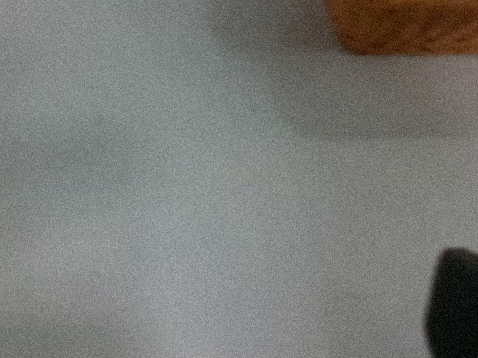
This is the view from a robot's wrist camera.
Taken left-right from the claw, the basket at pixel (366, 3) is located 14cm to the right.
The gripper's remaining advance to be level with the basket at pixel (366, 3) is 26cm.
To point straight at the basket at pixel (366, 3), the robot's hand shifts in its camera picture up.
